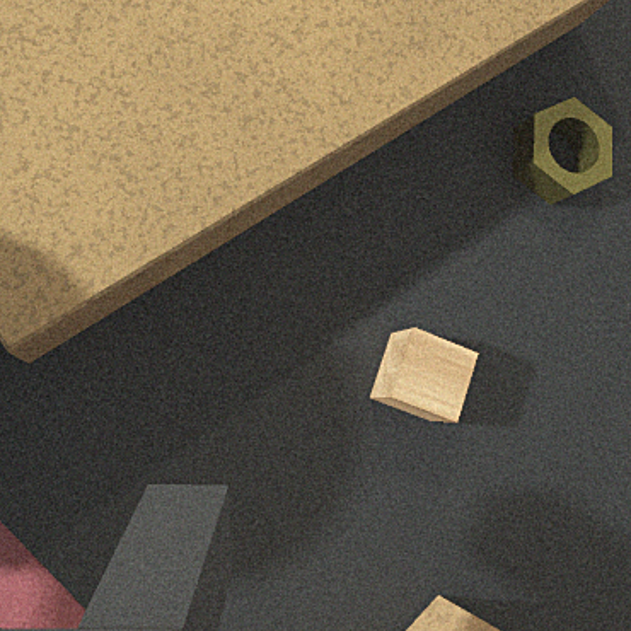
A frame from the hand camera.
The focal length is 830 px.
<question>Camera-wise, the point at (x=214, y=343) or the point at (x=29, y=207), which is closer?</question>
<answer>The point at (x=29, y=207)</answer>
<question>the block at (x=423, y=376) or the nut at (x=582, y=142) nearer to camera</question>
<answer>The block</answer>
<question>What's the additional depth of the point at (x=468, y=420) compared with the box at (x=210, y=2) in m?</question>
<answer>0.054 m</answer>
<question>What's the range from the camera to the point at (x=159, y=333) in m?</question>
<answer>0.214 m</answer>
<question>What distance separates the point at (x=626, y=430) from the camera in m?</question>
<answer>0.242 m</answer>
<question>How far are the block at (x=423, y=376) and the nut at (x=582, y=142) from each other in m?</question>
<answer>0.091 m</answer>
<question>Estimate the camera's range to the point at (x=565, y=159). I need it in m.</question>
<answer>0.247 m</answer>
